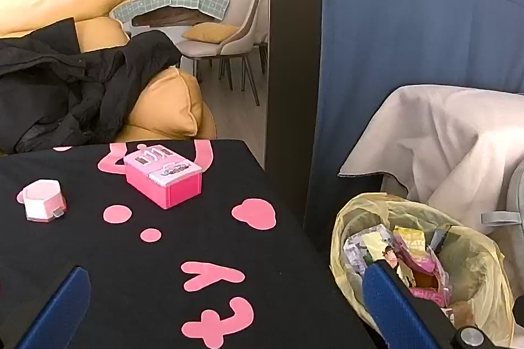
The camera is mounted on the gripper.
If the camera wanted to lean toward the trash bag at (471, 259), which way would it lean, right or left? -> right
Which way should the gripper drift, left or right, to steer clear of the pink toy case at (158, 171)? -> right
